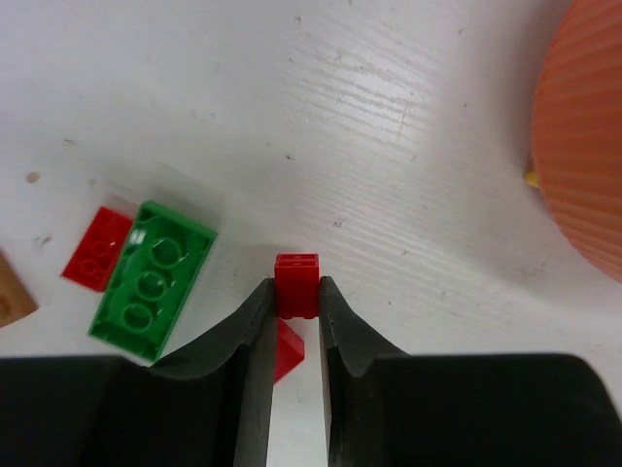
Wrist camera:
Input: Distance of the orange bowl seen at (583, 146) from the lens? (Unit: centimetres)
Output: Its depth is about 11.2cm.
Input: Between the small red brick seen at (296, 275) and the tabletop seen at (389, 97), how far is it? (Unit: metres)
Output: Around 0.081m, point to point.
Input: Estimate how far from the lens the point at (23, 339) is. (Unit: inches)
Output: Depth: 6.9in.
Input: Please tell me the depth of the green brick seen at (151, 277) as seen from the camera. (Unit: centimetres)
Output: Close to 15.8cm.
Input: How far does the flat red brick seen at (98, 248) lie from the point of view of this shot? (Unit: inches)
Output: The depth is 6.1in.
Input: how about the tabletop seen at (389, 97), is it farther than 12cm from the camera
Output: yes
